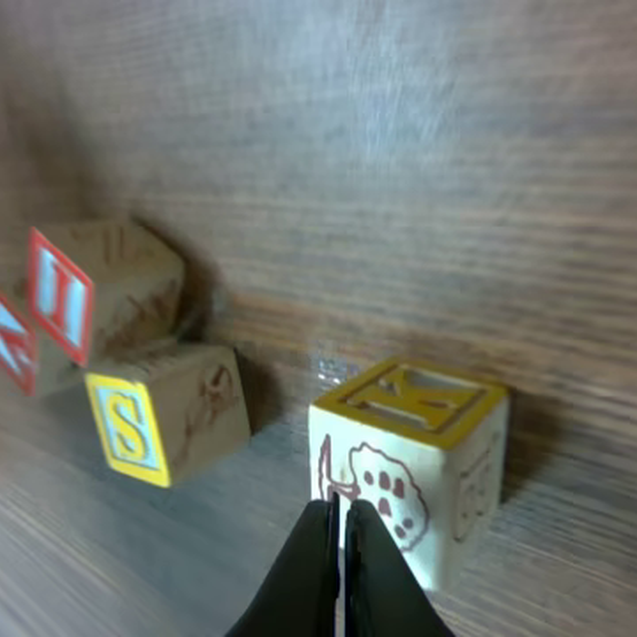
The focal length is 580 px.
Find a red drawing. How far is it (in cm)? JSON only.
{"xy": [388, 487], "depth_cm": 10.3}
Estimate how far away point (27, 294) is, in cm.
18.1
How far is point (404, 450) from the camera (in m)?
0.099
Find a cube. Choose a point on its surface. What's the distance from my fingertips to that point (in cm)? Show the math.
Where the fingertips would meet: at (340, 528), depth ≈ 9.5 cm
Cube: at (407, 427), depth ≈ 10.2 cm
Ahead = object depth - fingertip depth = 10.2 - 9.5 = 0.7 cm
Right of the fingertips ≈ 1.2 cm
Down from the fingertips ≈ -1.5 cm
Total distance = √(ahead² + right² + down²) = √(0.7² + 1.2² + (-1.5)²) = 2.0 cm
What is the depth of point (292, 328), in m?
0.148
